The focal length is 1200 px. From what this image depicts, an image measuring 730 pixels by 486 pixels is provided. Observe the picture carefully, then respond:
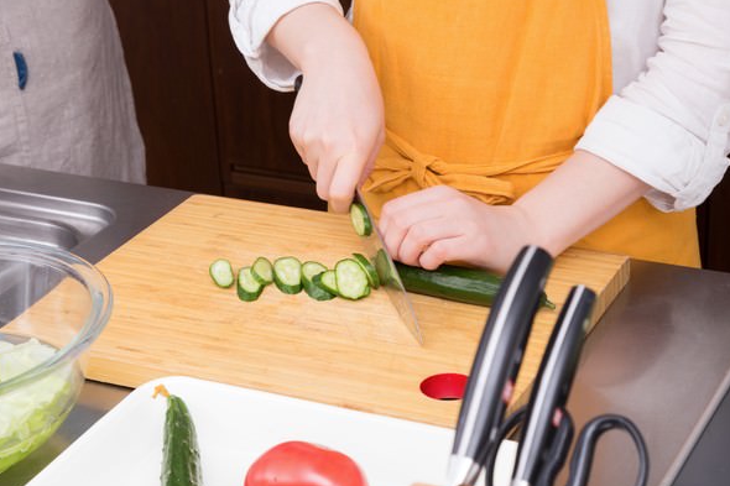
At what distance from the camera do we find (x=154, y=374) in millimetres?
1180

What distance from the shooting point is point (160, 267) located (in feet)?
4.57

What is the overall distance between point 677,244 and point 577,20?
33 cm

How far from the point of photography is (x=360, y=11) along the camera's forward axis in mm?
1562

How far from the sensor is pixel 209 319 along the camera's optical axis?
1.28 m

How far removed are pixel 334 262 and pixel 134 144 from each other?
3.11 ft

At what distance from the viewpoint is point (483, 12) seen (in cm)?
144

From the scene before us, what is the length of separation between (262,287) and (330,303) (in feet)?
0.27

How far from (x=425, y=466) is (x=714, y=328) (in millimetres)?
408

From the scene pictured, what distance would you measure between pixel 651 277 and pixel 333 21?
50cm

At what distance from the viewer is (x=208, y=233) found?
1.48 m

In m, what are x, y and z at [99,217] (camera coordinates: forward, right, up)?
(1.54, -0.34, 0.03)

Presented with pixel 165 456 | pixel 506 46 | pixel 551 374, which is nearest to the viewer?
pixel 551 374

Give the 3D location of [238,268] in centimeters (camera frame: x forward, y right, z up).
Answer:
(139, -15, -3)

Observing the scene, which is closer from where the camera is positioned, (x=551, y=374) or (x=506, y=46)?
(x=551, y=374)

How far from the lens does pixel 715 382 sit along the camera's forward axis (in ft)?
3.77

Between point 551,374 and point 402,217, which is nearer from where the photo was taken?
point 551,374

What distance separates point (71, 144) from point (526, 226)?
0.97 meters

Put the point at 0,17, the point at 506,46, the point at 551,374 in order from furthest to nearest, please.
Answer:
the point at 0,17
the point at 506,46
the point at 551,374

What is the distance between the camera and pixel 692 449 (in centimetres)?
104

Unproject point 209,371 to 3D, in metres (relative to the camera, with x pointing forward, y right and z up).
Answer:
(1.18, -0.15, -0.13)

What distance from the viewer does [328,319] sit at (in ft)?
4.19

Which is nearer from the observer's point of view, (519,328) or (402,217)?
(519,328)
